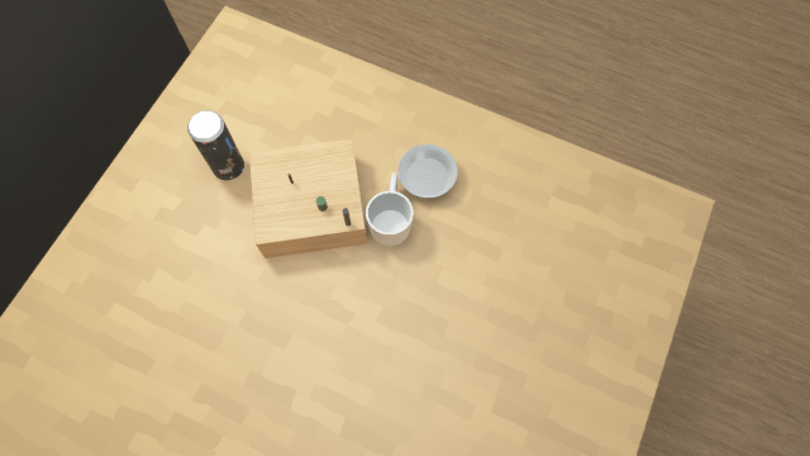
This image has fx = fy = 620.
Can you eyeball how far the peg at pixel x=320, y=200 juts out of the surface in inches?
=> 0.9
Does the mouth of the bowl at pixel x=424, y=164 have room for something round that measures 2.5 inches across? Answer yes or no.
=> yes
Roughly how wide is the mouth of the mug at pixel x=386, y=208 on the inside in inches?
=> 2.5
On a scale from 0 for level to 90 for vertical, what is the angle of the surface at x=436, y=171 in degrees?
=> 0
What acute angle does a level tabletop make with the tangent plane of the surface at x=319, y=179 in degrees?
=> 0
